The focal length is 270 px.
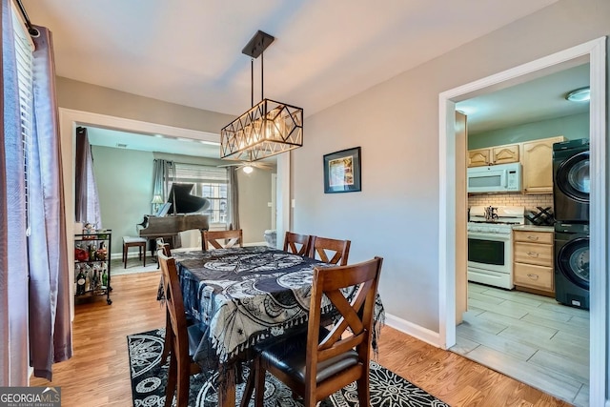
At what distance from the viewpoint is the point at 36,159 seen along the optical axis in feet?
4.91

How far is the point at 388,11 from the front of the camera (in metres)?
1.73

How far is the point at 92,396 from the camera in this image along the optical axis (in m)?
1.64

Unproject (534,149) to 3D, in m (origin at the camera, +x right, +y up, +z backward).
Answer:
(3.23, 0.77, -3.74)

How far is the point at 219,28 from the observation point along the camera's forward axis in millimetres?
1895

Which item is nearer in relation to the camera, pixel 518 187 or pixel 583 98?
pixel 583 98

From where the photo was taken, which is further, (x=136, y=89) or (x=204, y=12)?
(x=136, y=89)

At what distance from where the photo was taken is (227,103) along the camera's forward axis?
10.9 ft

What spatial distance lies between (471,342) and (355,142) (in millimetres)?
2235

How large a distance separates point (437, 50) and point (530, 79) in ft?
2.32

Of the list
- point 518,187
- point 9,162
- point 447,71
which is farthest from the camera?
point 518,187

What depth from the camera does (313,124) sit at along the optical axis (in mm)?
3738

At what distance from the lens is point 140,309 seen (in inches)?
120

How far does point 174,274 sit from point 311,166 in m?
2.73

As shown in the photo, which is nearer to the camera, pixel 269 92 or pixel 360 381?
pixel 360 381

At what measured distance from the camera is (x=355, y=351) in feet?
4.39

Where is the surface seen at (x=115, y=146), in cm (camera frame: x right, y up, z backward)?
(-410, 124, -575)

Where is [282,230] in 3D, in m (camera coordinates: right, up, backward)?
(-0.35, -0.42, -4.12)

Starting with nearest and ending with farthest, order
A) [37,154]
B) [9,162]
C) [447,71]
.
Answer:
[9,162] → [37,154] → [447,71]

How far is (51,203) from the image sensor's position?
1578 mm

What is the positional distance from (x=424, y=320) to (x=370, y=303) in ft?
4.78

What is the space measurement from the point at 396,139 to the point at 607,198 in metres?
1.51

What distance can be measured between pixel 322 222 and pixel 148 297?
245 centimetres
